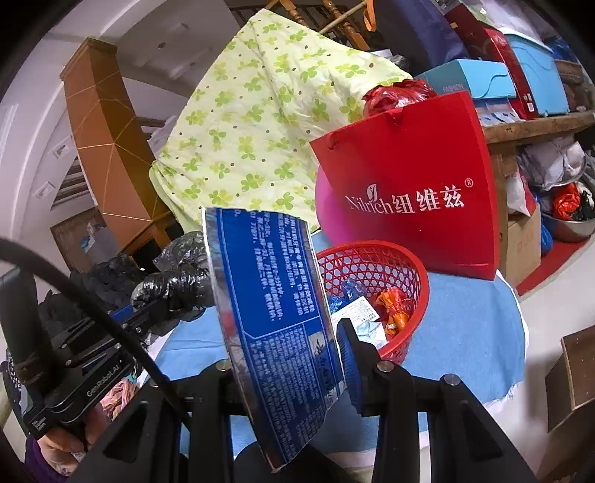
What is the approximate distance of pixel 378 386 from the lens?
2.84 inches

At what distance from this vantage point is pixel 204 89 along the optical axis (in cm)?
98.6

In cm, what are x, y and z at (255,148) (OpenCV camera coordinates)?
(-24.7, -61.0, 110.8)

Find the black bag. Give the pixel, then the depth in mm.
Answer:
(178, 282), 190 mm

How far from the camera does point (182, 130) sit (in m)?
1.09

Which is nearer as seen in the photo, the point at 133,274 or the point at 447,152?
the point at 447,152

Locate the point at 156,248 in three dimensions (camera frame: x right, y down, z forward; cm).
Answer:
(-86.4, -8.1, 117.2)

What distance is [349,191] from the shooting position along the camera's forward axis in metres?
0.45

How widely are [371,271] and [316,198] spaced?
480mm

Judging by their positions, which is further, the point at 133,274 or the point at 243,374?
the point at 133,274

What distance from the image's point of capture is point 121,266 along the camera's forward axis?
105.5cm

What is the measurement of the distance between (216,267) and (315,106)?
900 millimetres

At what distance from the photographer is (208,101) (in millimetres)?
1014

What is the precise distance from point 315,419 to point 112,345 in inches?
5.62

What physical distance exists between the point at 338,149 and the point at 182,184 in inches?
45.46

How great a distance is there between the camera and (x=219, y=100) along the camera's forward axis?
3.318 feet

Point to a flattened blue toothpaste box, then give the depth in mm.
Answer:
(274, 298), 83 mm

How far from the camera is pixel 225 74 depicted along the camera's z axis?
0.94 metres

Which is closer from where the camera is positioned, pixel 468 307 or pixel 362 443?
pixel 362 443
